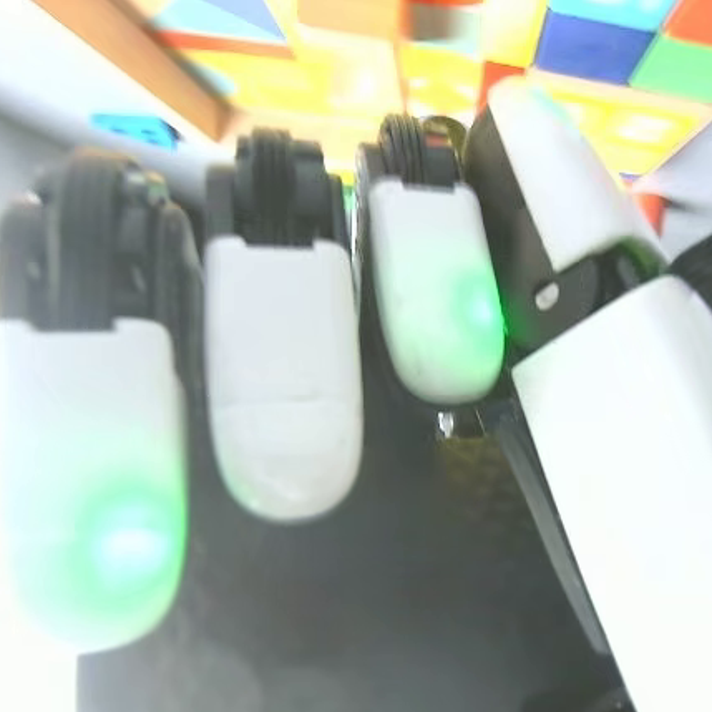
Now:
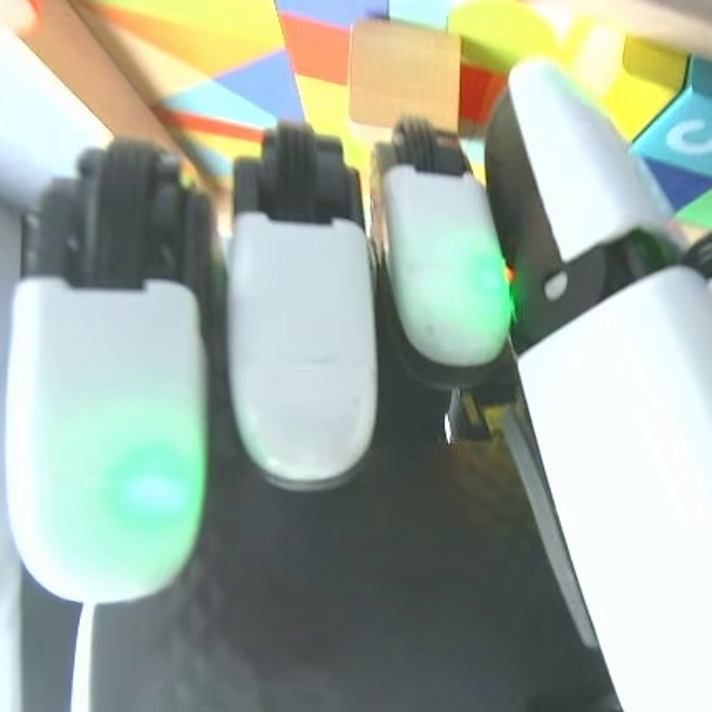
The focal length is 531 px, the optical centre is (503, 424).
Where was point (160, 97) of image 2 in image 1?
[147, 17]
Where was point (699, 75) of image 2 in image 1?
out of view
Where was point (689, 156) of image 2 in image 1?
[612, 6]
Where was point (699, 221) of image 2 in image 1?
[660, 86]
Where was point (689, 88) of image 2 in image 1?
out of view
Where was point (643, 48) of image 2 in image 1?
out of view
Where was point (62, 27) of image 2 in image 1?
out of view
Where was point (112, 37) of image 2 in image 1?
out of view
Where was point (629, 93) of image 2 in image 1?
out of view
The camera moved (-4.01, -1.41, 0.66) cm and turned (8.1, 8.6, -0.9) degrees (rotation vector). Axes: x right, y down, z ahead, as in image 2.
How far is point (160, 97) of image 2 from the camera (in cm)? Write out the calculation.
Same point in image 1: (147, 17)
Lens distortion: too large to triangulate
Estimated depth: about 19.0 cm
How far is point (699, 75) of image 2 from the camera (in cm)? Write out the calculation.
Same point in image 1: out of view, so can't triangulate
Estimated depth: about 11.0 cm
